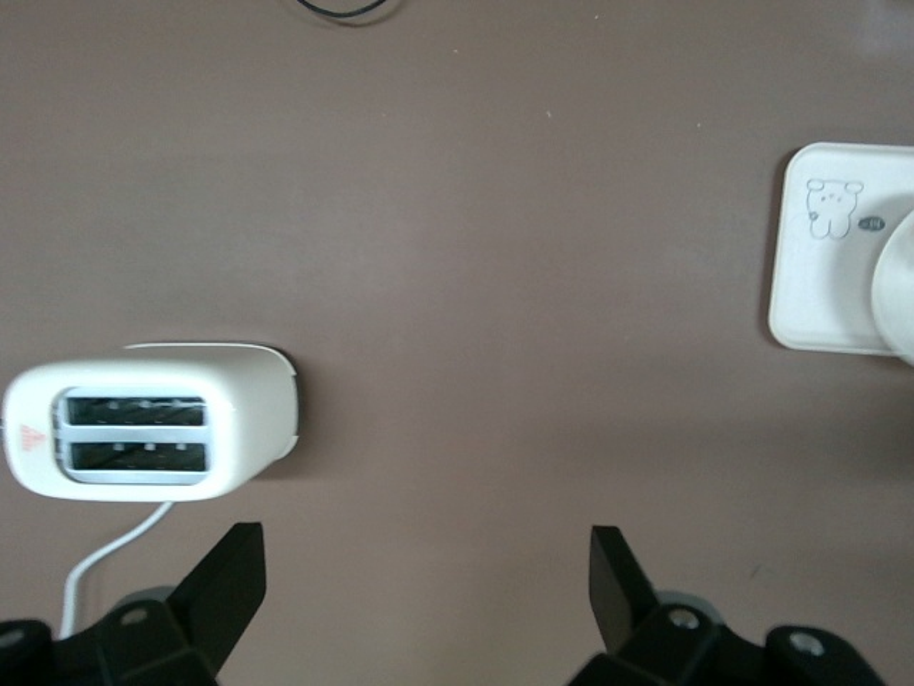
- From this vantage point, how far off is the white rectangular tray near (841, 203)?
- ~597 millimeters
